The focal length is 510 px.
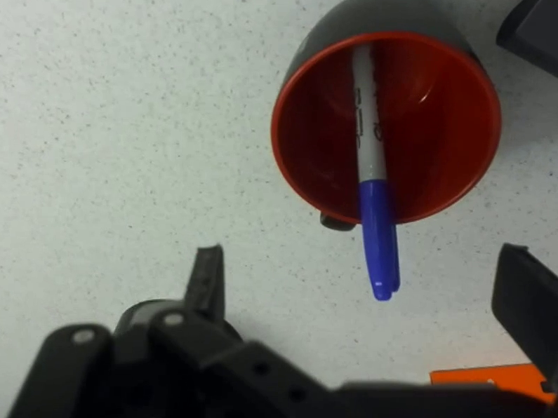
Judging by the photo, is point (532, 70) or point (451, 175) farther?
point (532, 70)

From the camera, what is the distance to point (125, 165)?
33.5 centimetres

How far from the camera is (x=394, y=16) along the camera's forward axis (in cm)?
19.5

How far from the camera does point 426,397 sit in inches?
3.75

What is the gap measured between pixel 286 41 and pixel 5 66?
17.0 cm

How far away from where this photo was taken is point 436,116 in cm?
25.2

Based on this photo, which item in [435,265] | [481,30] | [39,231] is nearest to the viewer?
[481,30]

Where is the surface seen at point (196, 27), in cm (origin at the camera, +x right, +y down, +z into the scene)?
(-4.4, -9.7, 27.3)

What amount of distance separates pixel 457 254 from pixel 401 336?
0.09m

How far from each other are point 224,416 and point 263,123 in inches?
8.87

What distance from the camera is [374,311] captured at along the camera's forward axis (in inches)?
15.09

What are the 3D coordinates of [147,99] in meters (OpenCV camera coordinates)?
(-0.079, -0.066, 0.304)

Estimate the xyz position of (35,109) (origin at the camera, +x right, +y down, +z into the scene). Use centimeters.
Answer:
(-15.3, -6.3, 31.8)

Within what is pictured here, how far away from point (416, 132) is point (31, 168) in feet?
0.84

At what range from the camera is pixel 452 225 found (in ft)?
1.07

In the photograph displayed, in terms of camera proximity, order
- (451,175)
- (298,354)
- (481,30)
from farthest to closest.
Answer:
(298,354), (481,30), (451,175)

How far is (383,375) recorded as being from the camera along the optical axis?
0.43m

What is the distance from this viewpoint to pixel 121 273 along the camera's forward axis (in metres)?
0.40

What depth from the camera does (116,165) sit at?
33.6 cm

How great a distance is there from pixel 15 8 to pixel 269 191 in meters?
0.18

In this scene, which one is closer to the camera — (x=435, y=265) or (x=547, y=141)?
(x=547, y=141)

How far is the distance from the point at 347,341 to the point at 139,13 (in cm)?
28.1

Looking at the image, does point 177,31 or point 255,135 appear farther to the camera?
point 255,135
